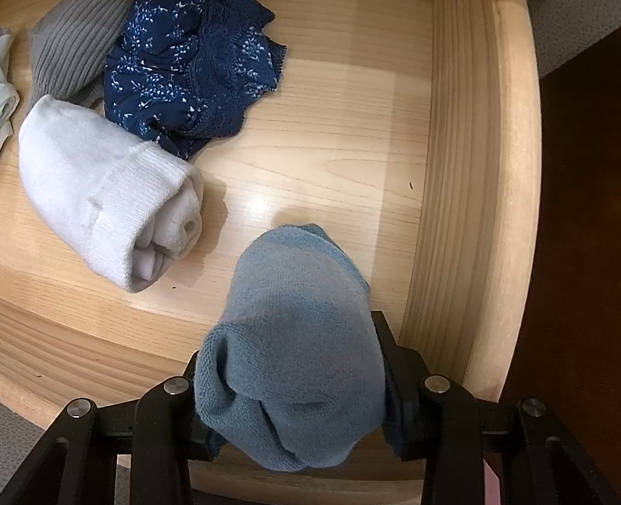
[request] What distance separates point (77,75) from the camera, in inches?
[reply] The depth is 4.8 inches.
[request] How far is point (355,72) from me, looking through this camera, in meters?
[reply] 0.154 meters, roughly.
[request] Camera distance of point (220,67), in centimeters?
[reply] Looks like 12.4 centimeters.
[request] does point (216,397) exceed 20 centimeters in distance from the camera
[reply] No
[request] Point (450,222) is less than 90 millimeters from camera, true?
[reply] No
